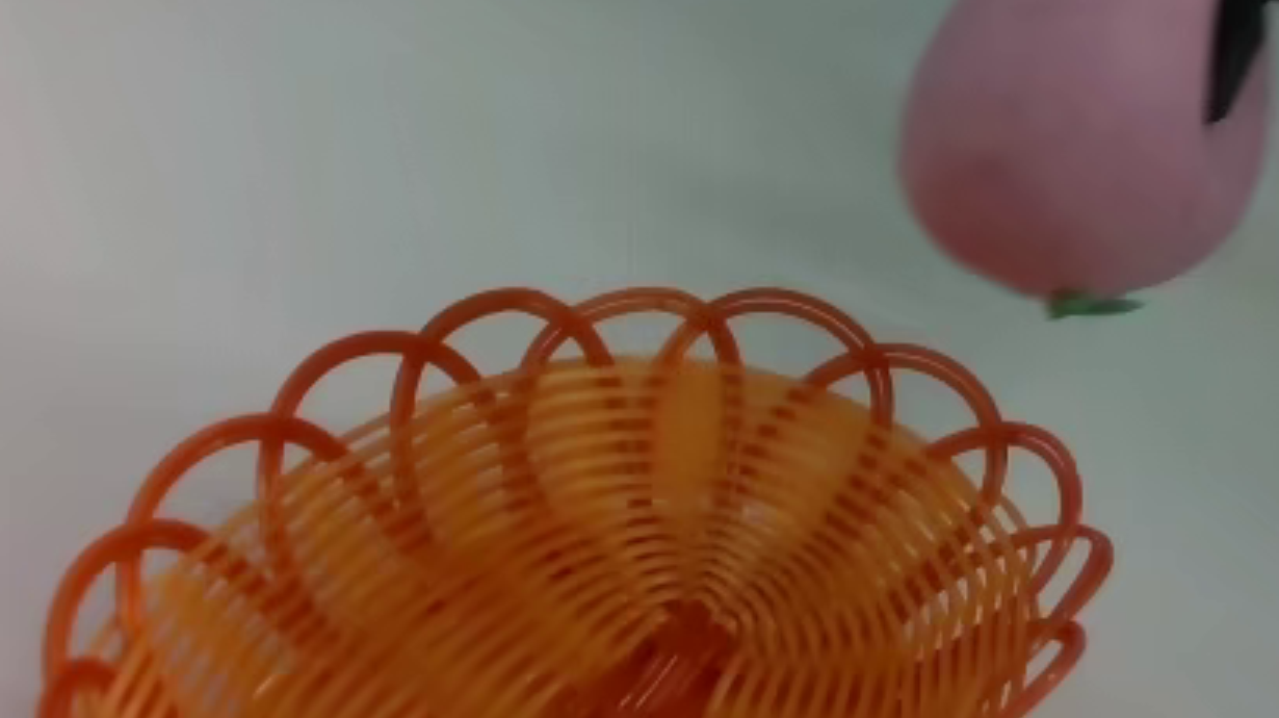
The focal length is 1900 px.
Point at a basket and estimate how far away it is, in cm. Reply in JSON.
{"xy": [563, 675], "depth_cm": 29.3}
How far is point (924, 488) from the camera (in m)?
0.325
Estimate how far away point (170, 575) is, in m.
0.259
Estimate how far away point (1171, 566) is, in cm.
36.1
